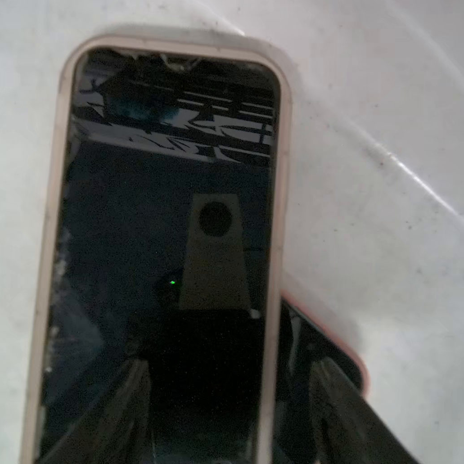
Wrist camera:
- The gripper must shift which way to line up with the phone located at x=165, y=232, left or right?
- It's left for the phone located at x=165, y=232.
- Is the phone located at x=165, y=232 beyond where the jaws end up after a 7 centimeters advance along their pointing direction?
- no
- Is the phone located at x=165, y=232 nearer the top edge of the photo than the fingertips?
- Yes.
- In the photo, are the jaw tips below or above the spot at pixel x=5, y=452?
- In the photo, the jaw tips are above the spot at pixel x=5, y=452.
